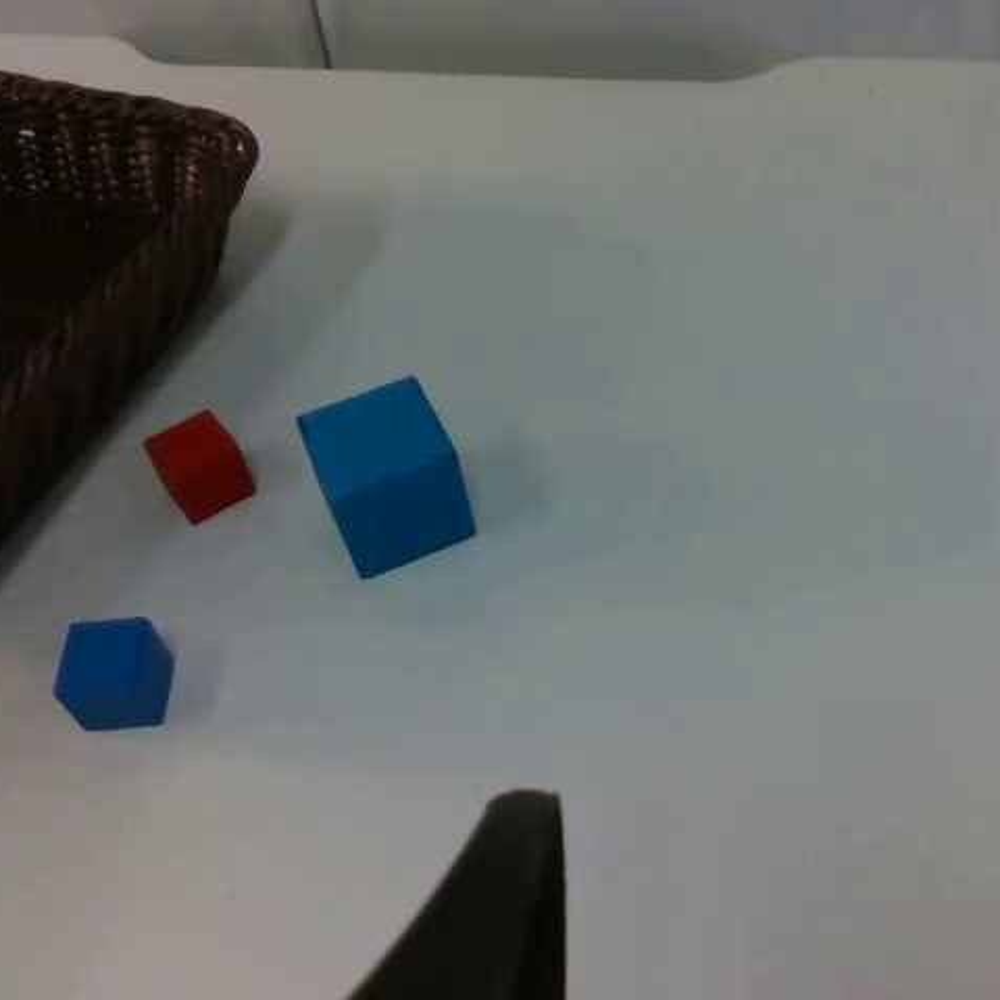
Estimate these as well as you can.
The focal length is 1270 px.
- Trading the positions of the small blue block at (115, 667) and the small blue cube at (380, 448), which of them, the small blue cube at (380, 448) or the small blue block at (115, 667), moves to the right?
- The small blue block.
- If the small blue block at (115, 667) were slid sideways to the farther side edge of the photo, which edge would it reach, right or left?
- Right.
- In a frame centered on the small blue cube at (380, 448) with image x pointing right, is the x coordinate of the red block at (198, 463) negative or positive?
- Negative.
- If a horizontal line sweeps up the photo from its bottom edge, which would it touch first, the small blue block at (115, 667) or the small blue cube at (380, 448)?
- The small blue block.
